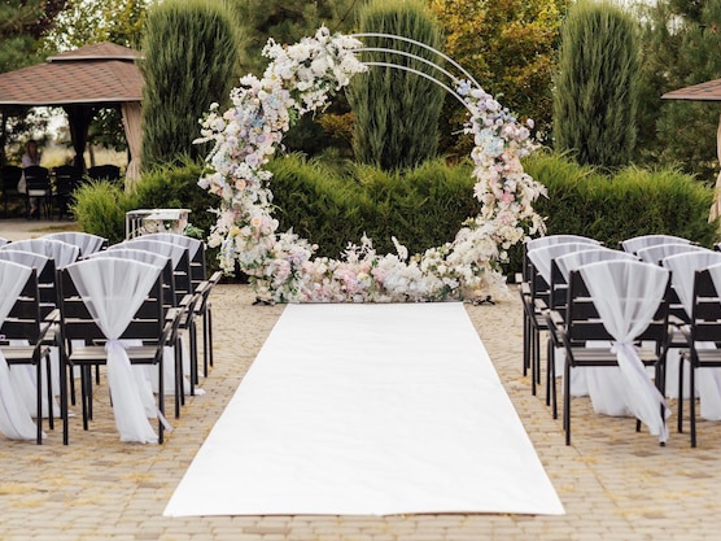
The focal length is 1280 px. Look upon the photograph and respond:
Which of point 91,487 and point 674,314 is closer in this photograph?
point 91,487

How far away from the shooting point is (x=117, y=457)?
7.60 metres

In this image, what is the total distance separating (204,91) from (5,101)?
7611 millimetres

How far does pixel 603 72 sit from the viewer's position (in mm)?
18474

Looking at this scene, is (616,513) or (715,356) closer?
(616,513)

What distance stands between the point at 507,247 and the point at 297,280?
241 centimetres

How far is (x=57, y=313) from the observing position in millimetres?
8525

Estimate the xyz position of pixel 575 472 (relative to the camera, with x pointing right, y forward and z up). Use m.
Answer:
(1.20, 7.12, -1.13)

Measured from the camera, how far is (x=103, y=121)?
31.3 metres

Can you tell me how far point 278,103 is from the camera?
46.0ft

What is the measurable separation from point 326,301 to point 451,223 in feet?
8.05

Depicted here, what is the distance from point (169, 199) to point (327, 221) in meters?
2.04

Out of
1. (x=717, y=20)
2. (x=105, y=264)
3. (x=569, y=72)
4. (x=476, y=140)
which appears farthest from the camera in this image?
(x=717, y=20)

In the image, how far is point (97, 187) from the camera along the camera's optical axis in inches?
656

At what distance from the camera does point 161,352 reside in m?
8.13

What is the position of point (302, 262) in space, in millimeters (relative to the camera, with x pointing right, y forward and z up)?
(-657, 14587, 89)

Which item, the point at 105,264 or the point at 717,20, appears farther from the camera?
the point at 717,20

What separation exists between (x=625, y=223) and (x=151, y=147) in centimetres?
658

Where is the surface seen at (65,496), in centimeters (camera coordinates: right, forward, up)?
(-154, 670, -118)

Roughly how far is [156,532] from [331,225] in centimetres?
1040

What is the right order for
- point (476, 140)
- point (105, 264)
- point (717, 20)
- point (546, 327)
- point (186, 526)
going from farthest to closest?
point (717, 20) > point (476, 140) > point (546, 327) > point (105, 264) > point (186, 526)

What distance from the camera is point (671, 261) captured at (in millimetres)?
8577

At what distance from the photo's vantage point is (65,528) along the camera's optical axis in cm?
610
